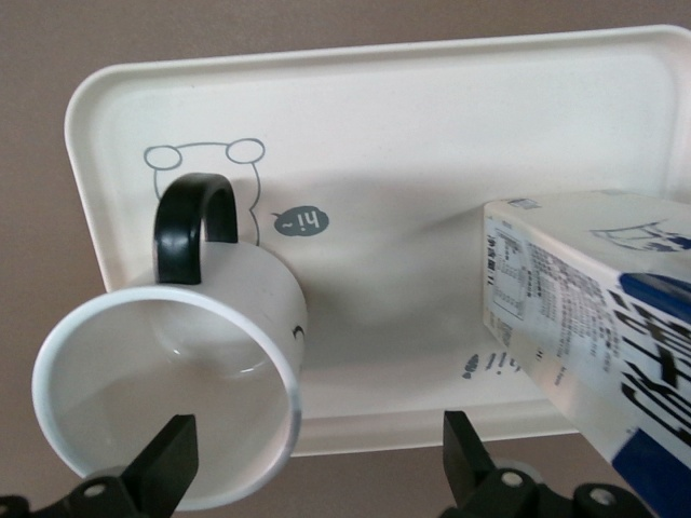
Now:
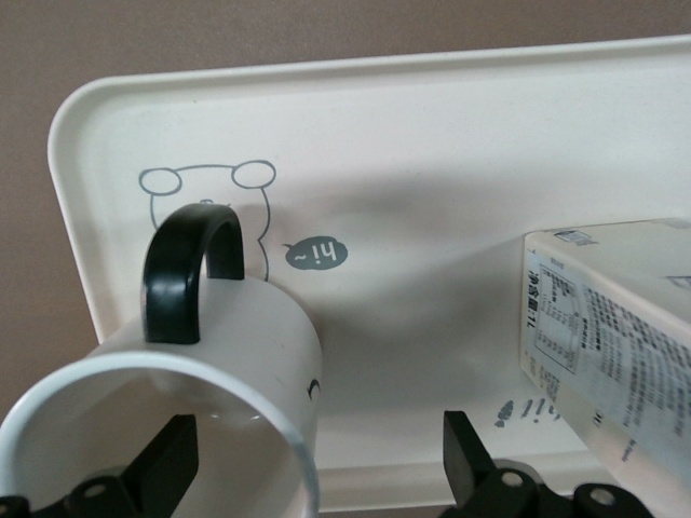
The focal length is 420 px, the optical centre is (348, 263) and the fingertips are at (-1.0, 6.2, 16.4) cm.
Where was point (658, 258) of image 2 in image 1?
[587, 217]
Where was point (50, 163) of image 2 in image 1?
[66, 140]
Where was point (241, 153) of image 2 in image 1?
[234, 132]
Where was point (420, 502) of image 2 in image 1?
[394, 446]
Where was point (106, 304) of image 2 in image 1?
[115, 268]
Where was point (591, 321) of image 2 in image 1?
[533, 272]
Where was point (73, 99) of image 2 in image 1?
[87, 84]
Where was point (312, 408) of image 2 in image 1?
[297, 346]
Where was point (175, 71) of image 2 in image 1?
[175, 60]
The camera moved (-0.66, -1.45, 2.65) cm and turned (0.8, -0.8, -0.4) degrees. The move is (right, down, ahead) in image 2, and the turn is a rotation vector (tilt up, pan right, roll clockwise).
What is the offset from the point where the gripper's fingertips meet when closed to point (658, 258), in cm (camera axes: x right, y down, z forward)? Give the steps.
Same point in image 1: (587, 217)
Lens distortion: small
With the camera's turn undone = (587, 217) rotated by (-0.8, 0.8, 0.4) degrees = (595, 224)
Parallax in x = 595 - 658 = -63 px
Pixels from centre = 595 - 348 = 247 px
Depth = (focal length × move right - pixels from centre × move ahead) / parallax = (420 × (-0.66) - 247 × 2.65) / (-63) = (-277.2 - 654.55) / (-63) = -931.75 / (-63) = 14.8 cm
Right of the camera = (x - centre x) × depth / focal length = (658 - 348) × 14.8 / 420 = 10.9 cm
Down from the camera = (y - centre y) × depth / focal length = (258 - 263) × 14.8 / 420 = -0.2 cm
Offset = (right, down, depth) - fingertips = (10.9, -0.2, 14.8) - (-1.0, 6.2, 16.4) = (11.9, -6.4, -1.6) cm
If I closed now, would that point be between the fingertips? no
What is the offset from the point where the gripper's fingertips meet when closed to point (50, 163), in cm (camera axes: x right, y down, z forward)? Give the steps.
Same point in image 1: (66, 140)
Lens distortion: small
With the camera's turn undone = (66, 140) rotated by (-0.8, 0.8, 0.4) degrees = (76, 146)
Parallax in x = 76 - 50 = 26 px
Pixels from centre = 76 - 348 = -272 px
Depth = (focal length × move right - pixels from centre × move ahead) / parallax = (420 × (-0.66) - (-272) × 2.65) / 26 = (-277.2 - (-720.8)) / 26 = 443.6 / 26 = 17.1 cm
Right of the camera ≈ -12.3 cm
Down from the camera ≈ -4.1 cm
Offset = (right, down, depth) - fingertips = (-12.3, -4.1, 17.1) - (-1.0, 6.2, 16.4) = (-11.3, -10.3, 0.7) cm
If I closed now, would that point be between the fingertips? no
